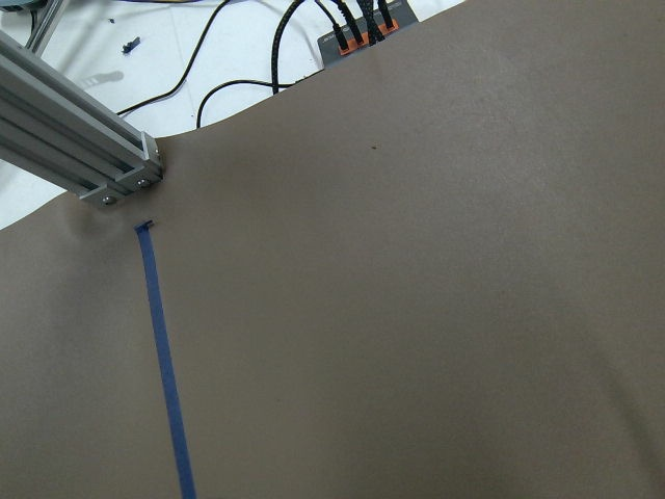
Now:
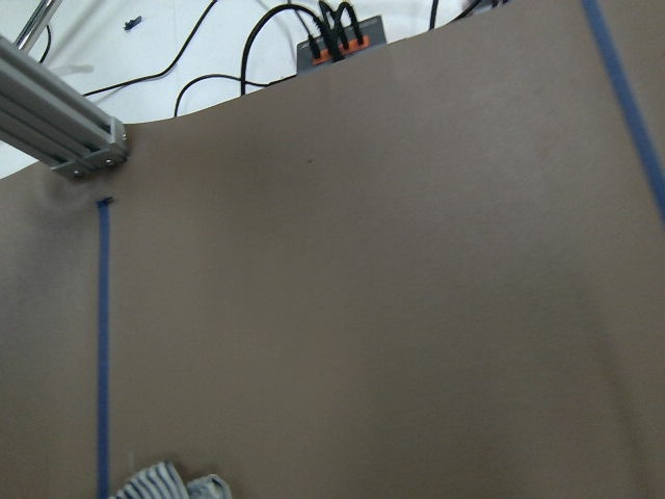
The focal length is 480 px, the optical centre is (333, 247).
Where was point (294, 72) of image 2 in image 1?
[320, 67]
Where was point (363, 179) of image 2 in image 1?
[438, 158]
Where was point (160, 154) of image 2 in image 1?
[199, 167]
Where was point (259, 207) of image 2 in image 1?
[323, 207]
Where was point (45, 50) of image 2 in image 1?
hidden
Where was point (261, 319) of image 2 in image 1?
[349, 330]
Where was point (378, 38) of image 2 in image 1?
[407, 19]
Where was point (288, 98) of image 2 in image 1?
[334, 86]
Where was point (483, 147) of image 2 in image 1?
[571, 104]
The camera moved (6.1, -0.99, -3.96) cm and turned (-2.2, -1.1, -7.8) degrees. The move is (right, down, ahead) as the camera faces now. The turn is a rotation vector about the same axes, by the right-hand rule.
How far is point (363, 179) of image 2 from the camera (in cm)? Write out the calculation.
In image 1: (438, 158)
Lens distortion: small
With the camera's turn undone = (438, 158) rotated by (2.2, 1.1, 7.8) degrees = (461, 154)
Disparity in x = 461 - 363 = 98 px
Pixels from centre = 461 - 333 = 128 px
Depth = (focal length · move right - pixels from centre · move ahead) / disparity = (480 · 6.1 - 128 · (-3.96)) / 98 = (2928 - (-506.88)) / 98 = 3434.88 / 98 = 35.0 cm
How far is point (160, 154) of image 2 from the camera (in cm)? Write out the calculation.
In image 1: (199, 167)
Lens distortion: small
With the camera's turn undone = (199, 167) rotated by (2.2, 1.1, 7.8) degrees = (221, 131)
Disparity in x = 221 - 160 = 61 px
Pixels from centre = 221 - 333 = -112 px
Depth = (focal length · move right - pixels from centre · move ahead) / disparity = (480 · 6.1 - (-112) · (-3.96)) / 61 = (2928 - 443.52) / 61 = 2484.48 / 61 = 40.7 cm
